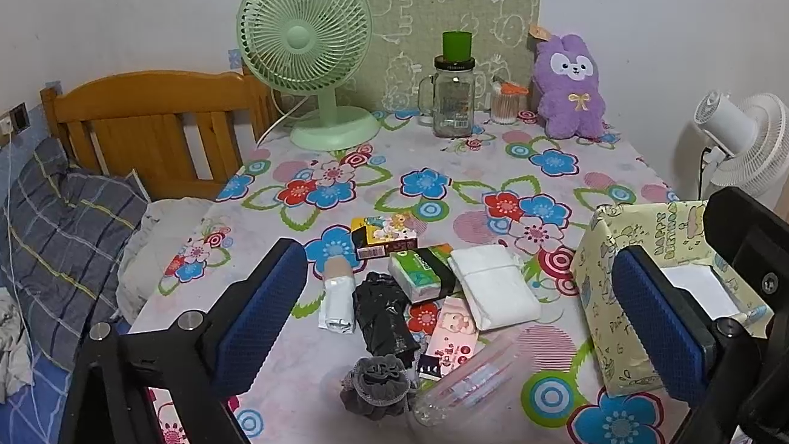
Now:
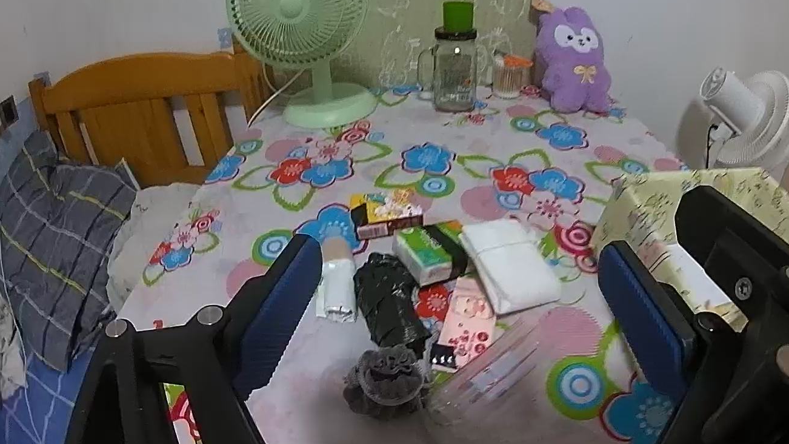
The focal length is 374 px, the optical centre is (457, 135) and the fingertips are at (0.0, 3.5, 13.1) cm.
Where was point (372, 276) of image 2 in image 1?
[370, 293]
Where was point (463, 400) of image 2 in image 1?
[444, 404]
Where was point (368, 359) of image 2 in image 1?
[362, 365]
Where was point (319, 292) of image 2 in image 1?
[321, 306]
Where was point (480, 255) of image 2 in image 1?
[466, 277]
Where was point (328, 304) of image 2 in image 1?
[329, 317]
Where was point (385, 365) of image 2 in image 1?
[377, 371]
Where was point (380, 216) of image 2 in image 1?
[378, 238]
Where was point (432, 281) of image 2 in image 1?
[423, 299]
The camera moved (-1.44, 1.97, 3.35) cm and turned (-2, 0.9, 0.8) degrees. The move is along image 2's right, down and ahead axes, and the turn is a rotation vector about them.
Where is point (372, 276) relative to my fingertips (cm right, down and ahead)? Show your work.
Match in image 1: (370, 293)
Lens distortion: small
With the camera's turn undone = (370, 293) rotated by (2, -0.9, -0.8) degrees = (367, 280)
Disparity in x = 367 - 372 = -5 px, too small to triangulate
Depth by eye ≈ 28.5 cm
Right of the camera ≈ -6.9 cm
Down from the camera ≈ 11.4 cm
From the fingertips = (right, down, depth) - fingertips = (-6.9, 11.4, 28.5) - (0.0, 3.5, 13.1) = (-6.9, 7.9, 15.4) cm
Is that point where the fingertips would close? no
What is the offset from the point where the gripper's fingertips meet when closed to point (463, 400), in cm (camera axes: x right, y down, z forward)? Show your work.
Match in image 1: (444, 404)
Lens distortion: too large to triangulate
Depth by eye ≈ 20.0 cm
Right of the camera ≈ 0.4 cm
Down from the camera ≈ 17.2 cm
From the fingertips = (right, down, depth) - fingertips = (0.4, 17.2, 20.0) - (0.0, 3.5, 13.1) = (0.4, 13.7, 6.9) cm
Is that point where the fingertips would close? no
